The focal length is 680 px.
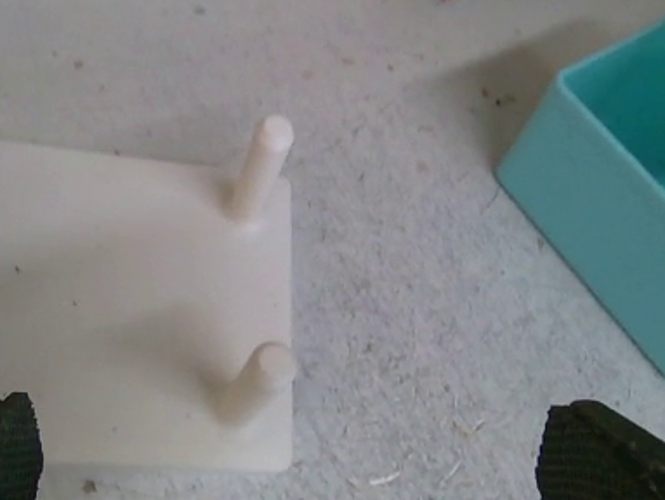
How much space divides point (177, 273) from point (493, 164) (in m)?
0.17

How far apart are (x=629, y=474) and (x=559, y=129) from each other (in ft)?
0.75

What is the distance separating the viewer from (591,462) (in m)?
0.09

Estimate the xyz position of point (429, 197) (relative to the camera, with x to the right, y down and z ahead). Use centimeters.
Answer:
(4.6, -2.5, 32.4)

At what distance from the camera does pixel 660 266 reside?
0.927 ft

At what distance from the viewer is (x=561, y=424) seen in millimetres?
100

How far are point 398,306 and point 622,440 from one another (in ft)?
0.69

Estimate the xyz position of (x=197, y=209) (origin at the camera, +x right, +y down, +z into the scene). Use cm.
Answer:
(-5.5, -1.7, 27.1)

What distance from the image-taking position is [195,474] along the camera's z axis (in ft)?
0.79

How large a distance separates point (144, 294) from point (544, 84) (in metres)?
0.26

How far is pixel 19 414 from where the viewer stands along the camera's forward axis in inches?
3.56

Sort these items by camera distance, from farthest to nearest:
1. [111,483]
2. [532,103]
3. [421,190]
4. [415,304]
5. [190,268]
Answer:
[532,103] > [421,190] > [415,304] > [190,268] > [111,483]

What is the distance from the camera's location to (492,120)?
1.178 ft

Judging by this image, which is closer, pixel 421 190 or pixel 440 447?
pixel 440 447

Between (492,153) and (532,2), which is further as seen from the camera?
(532,2)

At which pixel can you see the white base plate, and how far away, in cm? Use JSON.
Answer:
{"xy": [91, 282], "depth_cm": 24.6}

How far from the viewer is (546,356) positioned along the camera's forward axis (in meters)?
0.30

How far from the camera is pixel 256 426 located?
246mm
